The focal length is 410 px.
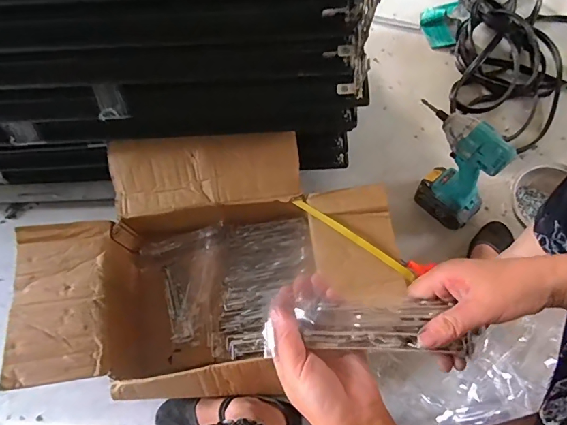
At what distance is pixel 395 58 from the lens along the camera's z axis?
1.10 meters

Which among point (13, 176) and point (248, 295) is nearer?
point (248, 295)

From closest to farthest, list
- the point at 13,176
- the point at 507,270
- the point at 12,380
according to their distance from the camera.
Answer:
1. the point at 507,270
2. the point at 12,380
3. the point at 13,176

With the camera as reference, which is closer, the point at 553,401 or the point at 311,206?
the point at 553,401

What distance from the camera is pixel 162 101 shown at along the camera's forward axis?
24.73 inches

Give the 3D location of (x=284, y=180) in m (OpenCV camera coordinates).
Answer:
(0.003, -0.059, 0.763)

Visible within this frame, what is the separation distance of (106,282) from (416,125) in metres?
0.77

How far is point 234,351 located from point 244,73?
49.4cm

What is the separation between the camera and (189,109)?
0.65 m

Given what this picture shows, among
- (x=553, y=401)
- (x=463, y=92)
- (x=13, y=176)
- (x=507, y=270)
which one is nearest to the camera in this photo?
(x=507, y=270)

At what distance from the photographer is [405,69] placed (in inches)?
42.78

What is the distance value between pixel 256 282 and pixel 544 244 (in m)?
0.51

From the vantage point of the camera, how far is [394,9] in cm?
115.9

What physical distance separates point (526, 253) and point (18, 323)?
80.0cm

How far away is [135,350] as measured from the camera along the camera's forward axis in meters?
0.78

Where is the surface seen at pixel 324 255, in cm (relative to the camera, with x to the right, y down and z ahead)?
(7.1, 7.4, 70.0)

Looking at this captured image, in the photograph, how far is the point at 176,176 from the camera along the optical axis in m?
0.76

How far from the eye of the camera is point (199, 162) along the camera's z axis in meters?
0.76

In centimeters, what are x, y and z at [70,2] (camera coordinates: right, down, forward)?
(-25.1, -24.9, 49.7)

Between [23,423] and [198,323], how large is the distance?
1.160 ft

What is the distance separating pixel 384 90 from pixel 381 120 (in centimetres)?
11.2

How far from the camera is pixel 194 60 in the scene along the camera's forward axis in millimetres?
568
